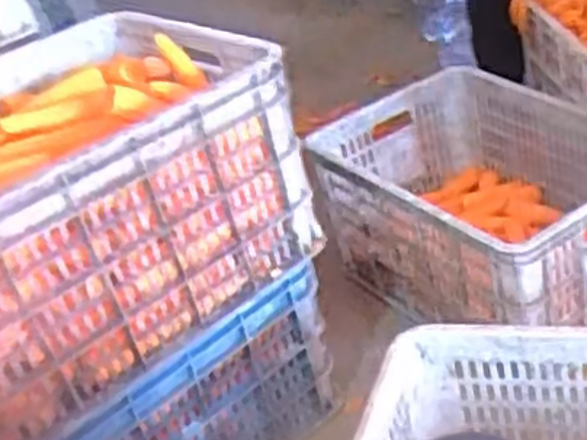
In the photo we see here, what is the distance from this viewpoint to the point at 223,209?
1088 mm

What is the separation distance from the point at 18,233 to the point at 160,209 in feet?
0.518

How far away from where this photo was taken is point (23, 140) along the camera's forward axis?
3.625 feet

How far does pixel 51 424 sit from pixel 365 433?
347 millimetres

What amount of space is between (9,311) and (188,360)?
0.230 m

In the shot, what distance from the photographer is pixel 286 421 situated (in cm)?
126.0

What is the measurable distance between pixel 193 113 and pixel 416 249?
450 millimetres

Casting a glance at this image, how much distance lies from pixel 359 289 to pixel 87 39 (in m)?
0.568

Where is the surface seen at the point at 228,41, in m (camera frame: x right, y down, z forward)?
(-0.070, -0.220, 1.162)

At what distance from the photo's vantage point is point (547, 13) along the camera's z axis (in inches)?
61.94

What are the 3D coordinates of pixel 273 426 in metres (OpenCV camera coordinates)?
(-0.021, 0.286, 1.245)

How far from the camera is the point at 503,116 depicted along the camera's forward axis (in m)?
1.522

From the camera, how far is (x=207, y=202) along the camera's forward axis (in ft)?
3.507

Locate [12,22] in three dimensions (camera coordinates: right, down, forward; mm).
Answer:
(-352, -256, 1304)

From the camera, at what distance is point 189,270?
3.529 feet

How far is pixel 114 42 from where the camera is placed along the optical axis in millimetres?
1279

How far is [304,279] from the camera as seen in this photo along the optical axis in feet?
3.928
